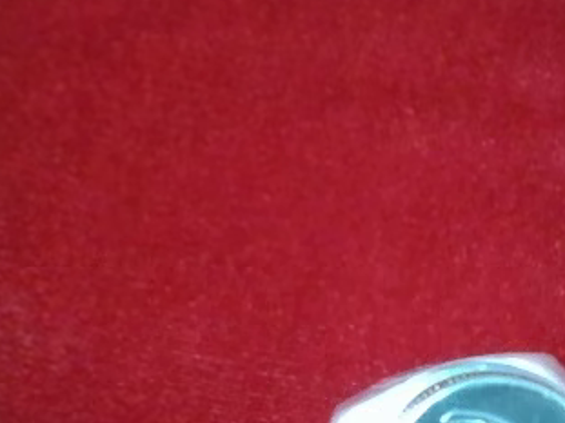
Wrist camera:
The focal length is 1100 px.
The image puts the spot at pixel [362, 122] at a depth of 23.4 cm.
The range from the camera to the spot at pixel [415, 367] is 22.5 cm.
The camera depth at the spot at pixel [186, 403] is 22.5 cm.
